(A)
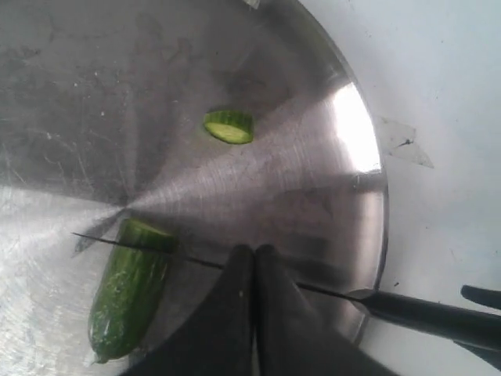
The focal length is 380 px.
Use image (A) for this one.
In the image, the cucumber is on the left.
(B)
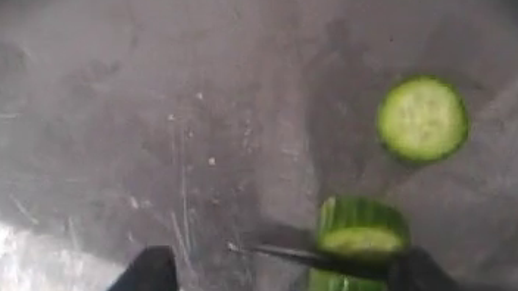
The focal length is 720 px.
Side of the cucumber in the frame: right.
